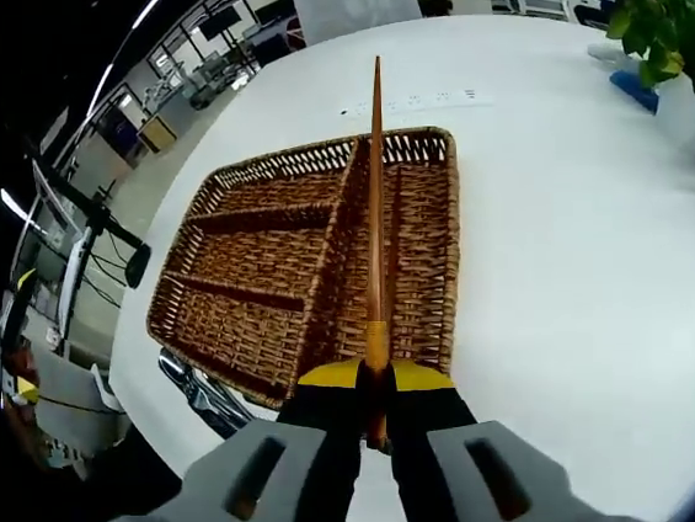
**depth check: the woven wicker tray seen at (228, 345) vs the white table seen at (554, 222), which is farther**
The woven wicker tray

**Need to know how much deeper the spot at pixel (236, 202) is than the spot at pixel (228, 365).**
Approx. 0.118 m

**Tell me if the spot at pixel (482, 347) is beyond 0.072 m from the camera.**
Yes

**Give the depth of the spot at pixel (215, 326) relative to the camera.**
Approx. 0.272 m

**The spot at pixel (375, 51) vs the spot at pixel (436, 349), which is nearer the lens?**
The spot at pixel (436, 349)

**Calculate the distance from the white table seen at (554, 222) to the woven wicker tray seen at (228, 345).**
Approx. 0.352 m

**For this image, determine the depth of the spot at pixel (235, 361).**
Approx. 0.241 m

